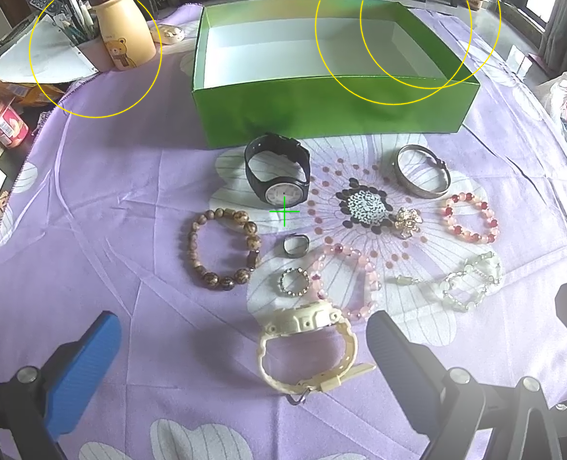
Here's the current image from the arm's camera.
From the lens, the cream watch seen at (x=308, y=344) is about 199 mm away.
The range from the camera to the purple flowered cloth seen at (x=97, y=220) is 242 mm.
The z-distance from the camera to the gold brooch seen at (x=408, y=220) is 230 mm.
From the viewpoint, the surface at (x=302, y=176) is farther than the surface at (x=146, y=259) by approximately 37 mm.
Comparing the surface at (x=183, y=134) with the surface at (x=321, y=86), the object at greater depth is the surface at (x=183, y=134).
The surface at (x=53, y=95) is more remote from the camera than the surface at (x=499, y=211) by 80 mm.
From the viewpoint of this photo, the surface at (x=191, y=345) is 196 mm away.
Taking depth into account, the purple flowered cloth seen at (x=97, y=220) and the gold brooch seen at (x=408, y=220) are 278 mm apart.
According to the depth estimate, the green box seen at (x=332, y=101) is 239 mm from the camera.
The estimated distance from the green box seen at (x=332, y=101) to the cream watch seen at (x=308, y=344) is 196 mm.
